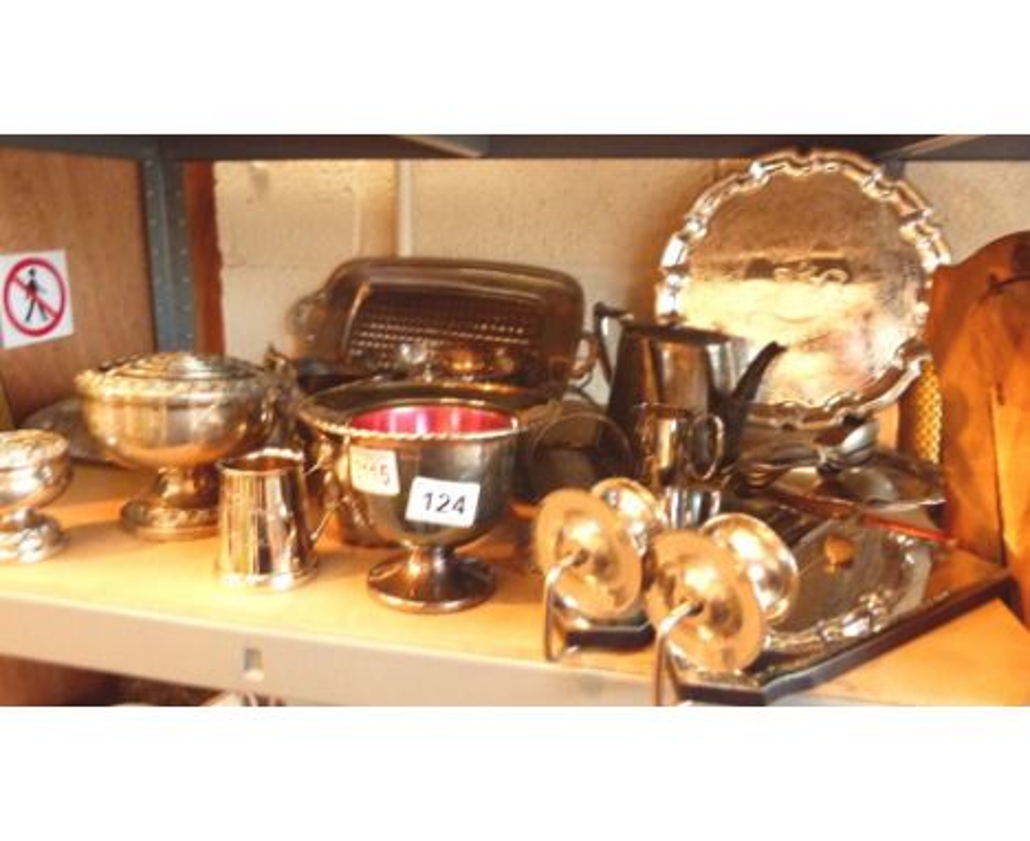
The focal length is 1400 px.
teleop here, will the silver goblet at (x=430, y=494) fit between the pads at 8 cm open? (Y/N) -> N
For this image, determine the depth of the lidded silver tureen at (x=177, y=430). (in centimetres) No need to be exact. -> Approx. 106 cm
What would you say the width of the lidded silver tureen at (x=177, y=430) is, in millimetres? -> Approx. 143 mm
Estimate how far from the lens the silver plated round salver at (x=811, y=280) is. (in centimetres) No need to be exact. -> Approx. 127 cm
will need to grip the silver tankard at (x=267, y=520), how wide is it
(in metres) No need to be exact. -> Approx. 0.10 m
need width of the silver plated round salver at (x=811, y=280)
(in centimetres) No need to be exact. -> Approx. 25 cm
